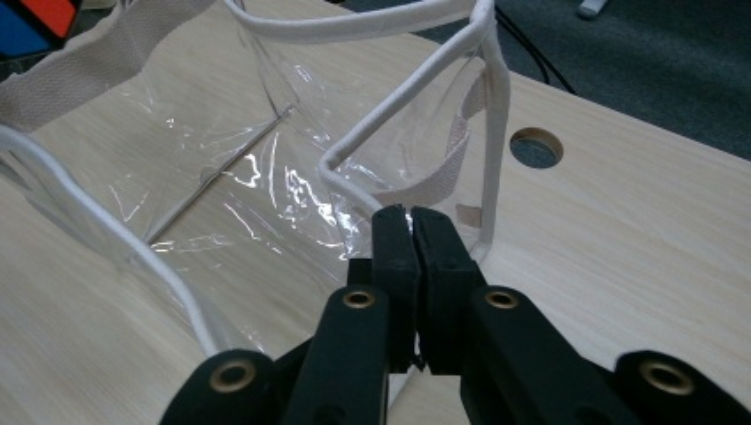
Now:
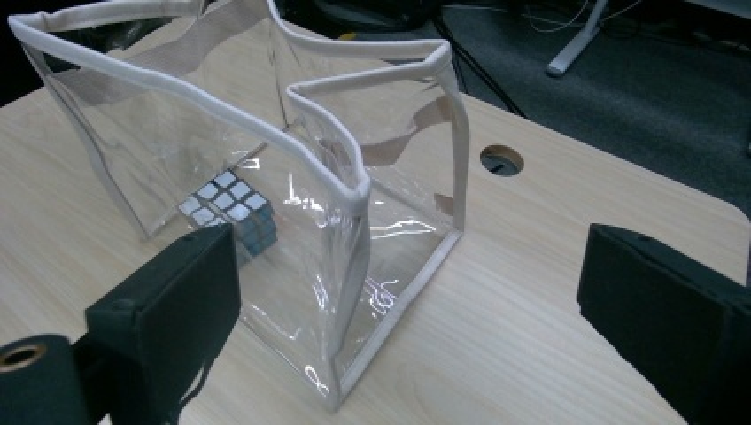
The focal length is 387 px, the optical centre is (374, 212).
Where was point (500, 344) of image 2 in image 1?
hidden
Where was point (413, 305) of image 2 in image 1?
hidden
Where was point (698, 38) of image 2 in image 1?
out of view
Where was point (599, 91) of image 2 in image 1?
[639, 32]
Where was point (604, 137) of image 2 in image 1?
[644, 86]
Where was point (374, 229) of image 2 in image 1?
hidden
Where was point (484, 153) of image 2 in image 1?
[514, 138]
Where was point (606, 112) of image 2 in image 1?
[647, 57]
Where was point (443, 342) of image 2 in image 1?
hidden
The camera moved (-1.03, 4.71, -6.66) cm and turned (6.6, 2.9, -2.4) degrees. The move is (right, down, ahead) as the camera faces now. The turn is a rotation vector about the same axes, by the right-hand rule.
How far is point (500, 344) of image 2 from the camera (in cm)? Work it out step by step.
Same point in image 1: hidden, so can't triangulate
Estimated depth ≈ 31.9 cm
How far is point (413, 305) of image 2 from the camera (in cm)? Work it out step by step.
Same point in image 1: hidden, so can't triangulate
Estimated depth ≈ 33.8 cm
